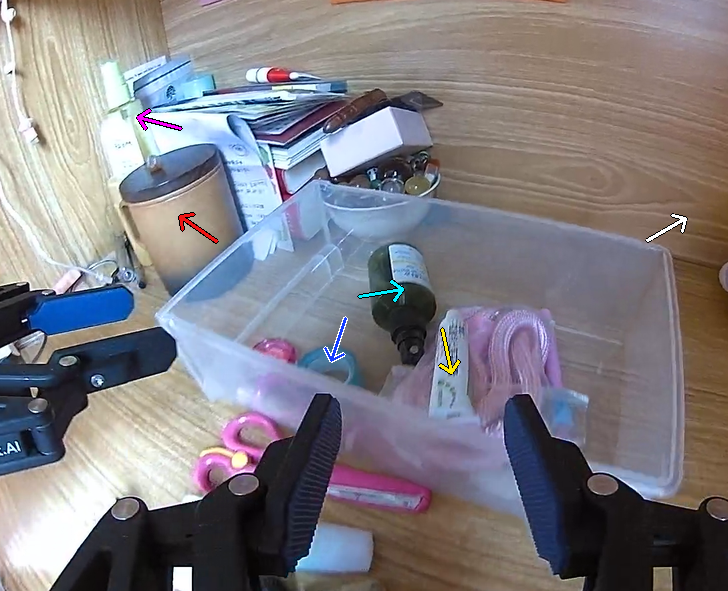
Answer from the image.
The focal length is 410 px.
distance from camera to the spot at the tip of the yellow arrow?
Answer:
17.9 centimeters
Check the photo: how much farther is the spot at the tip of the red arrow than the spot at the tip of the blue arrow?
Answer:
4.3 centimeters
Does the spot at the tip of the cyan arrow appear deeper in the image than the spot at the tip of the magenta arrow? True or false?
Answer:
false
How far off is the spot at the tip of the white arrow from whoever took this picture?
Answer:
27.6 centimeters
